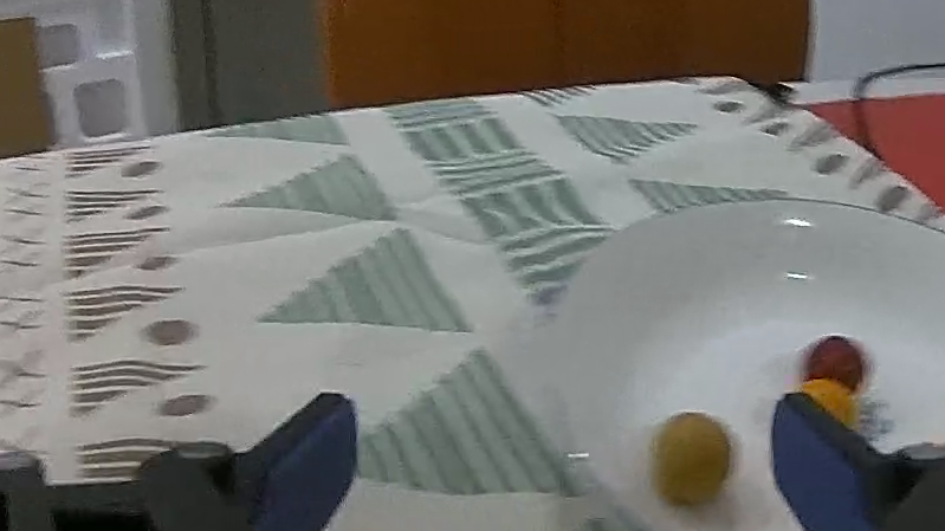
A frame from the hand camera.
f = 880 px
Input: In a per-half count of items, which half's total, right or left, does the yellow fruit at pixel (691, 442) add to? Answer in JSON.
Output: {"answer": "right"}
Input: If someone blew on the white plate at pixel (697, 309) from the side facing away from the middle of the photo, which way would it drift in the image, left or right? Answer in JSON.
Output: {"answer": "left"}
Input: To spot the white plate at pixel (697, 309) near the beginning of an edge-to-edge sweep of the photo, should the sweep begin at the right or left edge? Answer in JSON.
Output: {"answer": "right"}
